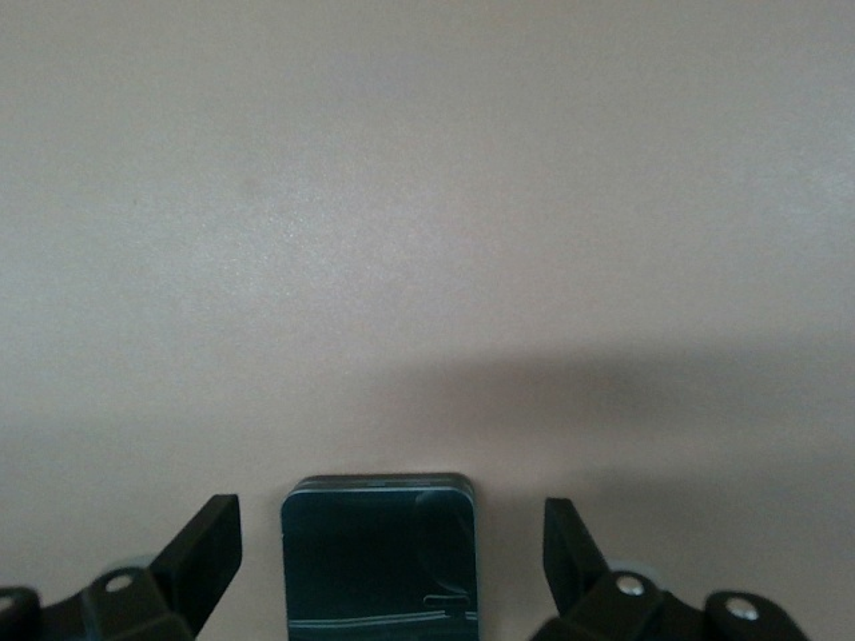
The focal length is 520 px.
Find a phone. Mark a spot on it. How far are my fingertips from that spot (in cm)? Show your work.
Where the fingertips would meet: at (396, 510), depth ~ 16.4 cm
Phone: at (378, 548), depth ~ 18.8 cm
Forward = object depth - fingertip depth = 18.8 - 16.4 = 2.4 cm
Right of the fingertips ~ -0.8 cm
Down from the fingertips ~ 2.3 cm
Straight-line distance = sqrt(forward**2 + right**2 + down**2) = sqrt(2.4**2 + (-0.8)**2 + 2.3**2) = 3.4 cm
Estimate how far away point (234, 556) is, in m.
0.146
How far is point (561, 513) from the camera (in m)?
0.134
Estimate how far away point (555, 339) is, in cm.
19.7
